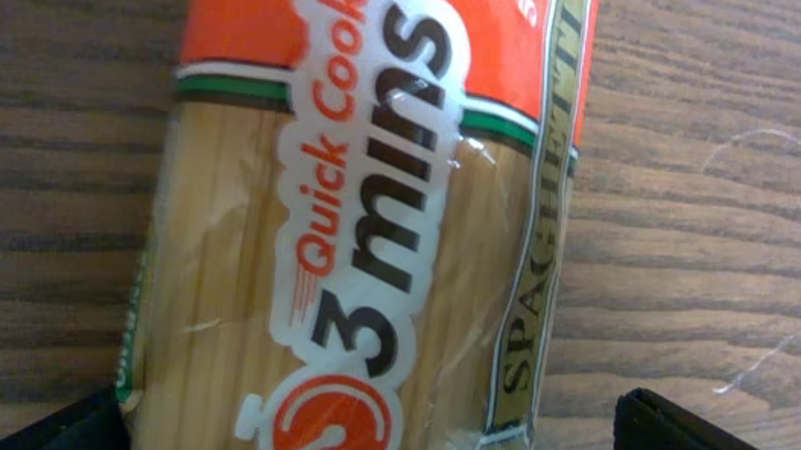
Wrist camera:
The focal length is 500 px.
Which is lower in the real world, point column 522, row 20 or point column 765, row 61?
point column 765, row 61
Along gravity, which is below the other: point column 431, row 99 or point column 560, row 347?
point column 560, row 347
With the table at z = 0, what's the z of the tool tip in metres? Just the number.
0.024
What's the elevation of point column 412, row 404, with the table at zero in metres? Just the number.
0.044
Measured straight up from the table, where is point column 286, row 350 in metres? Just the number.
0.042
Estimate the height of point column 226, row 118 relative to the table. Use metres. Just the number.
0.039
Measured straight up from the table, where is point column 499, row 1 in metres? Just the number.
0.047
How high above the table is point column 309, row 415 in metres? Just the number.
0.043
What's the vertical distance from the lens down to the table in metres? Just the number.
0.112
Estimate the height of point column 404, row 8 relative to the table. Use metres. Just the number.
0.047
